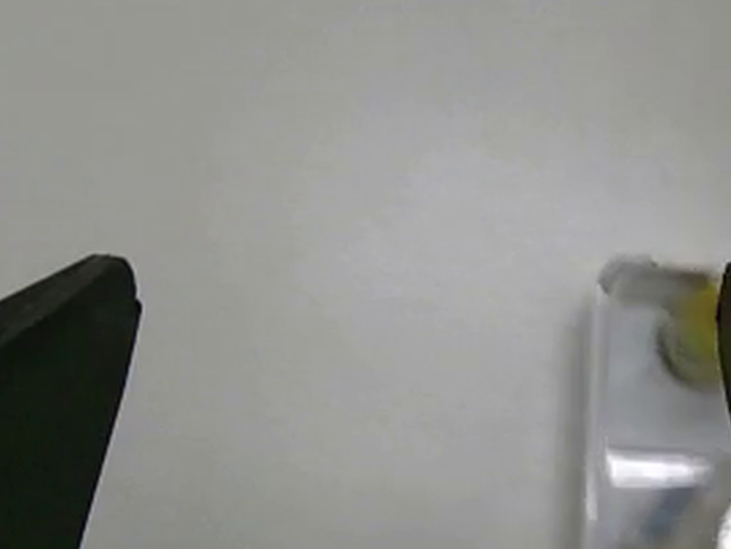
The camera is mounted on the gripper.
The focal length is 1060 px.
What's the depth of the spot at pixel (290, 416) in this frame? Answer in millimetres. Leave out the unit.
497
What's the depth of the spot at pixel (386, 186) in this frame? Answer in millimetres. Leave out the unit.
519
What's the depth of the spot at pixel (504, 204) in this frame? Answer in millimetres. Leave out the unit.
514
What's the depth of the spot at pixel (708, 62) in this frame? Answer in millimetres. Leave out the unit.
526
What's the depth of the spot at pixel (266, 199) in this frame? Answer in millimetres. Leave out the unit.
521
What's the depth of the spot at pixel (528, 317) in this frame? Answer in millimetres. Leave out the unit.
502
